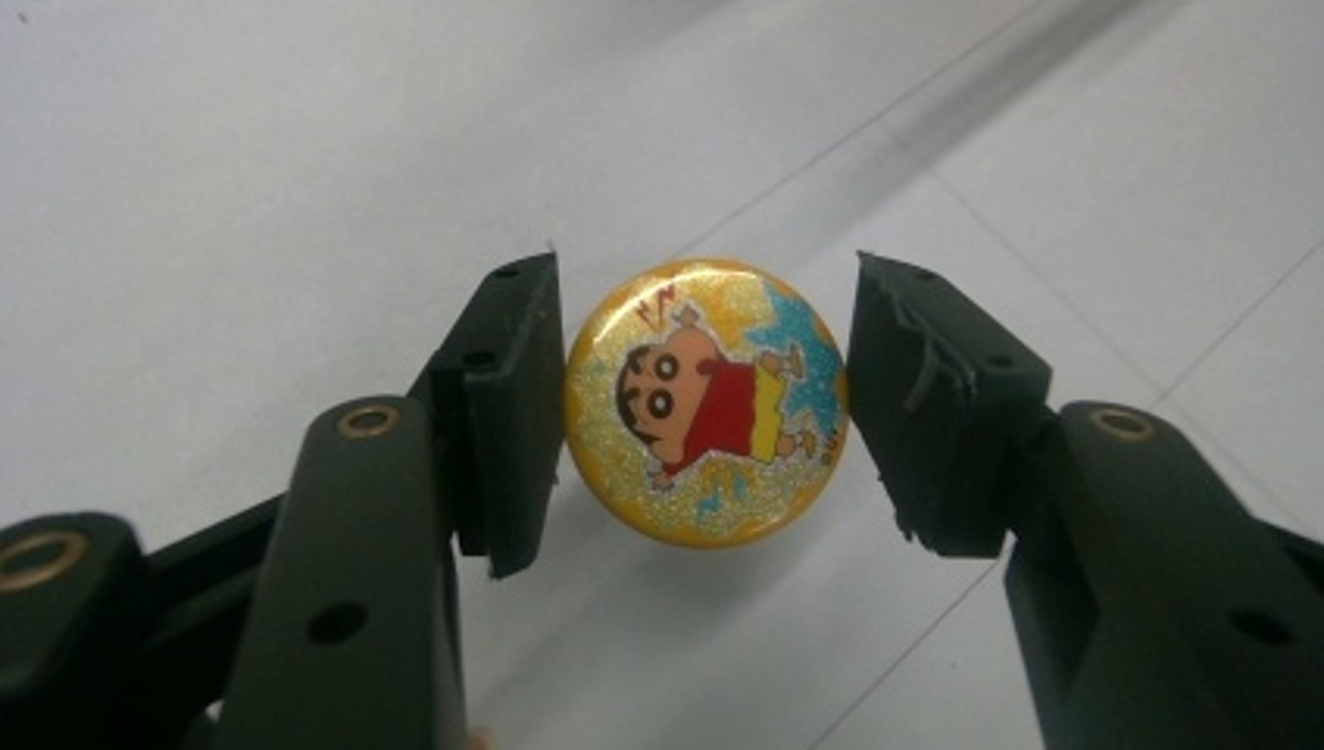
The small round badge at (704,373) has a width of 40 millimetres.
